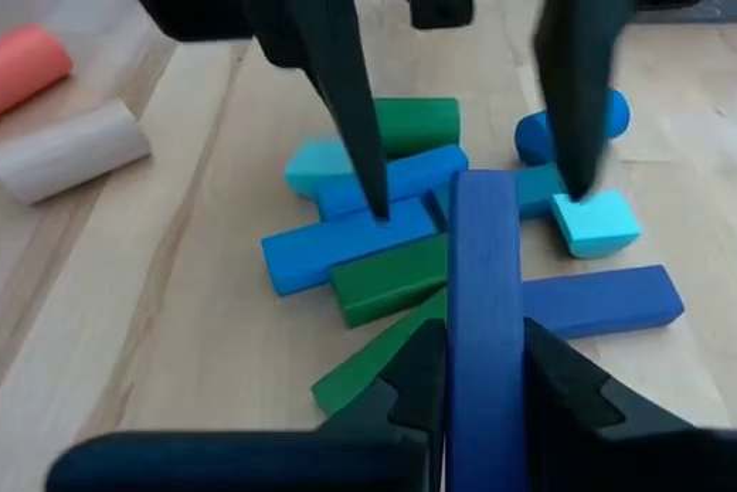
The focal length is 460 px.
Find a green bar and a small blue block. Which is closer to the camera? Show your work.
Green bar: at (383, 284), depth ≈ 19.3 cm
Small blue block: at (597, 221), depth ≈ 21.7 cm
Depths: 19.3 < 21.7
Answer: green bar
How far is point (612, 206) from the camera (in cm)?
22.3
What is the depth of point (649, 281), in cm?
20.2
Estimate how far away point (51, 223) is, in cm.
21.6
